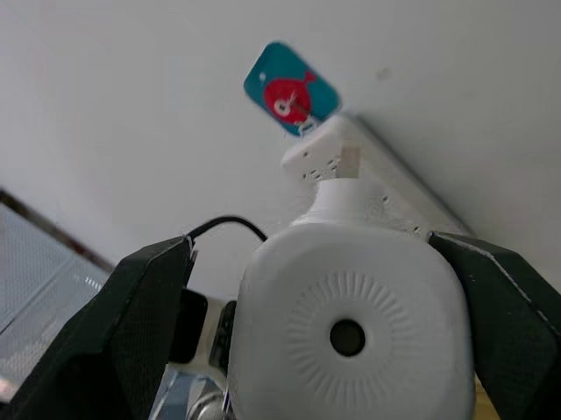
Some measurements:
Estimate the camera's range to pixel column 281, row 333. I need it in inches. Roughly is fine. 3
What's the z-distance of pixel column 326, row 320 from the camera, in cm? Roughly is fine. 8
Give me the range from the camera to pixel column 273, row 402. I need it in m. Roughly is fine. 0.08
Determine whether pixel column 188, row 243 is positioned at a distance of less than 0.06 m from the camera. no
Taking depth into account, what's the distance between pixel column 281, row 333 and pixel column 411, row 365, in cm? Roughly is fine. 3
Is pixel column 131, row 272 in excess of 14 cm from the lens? no
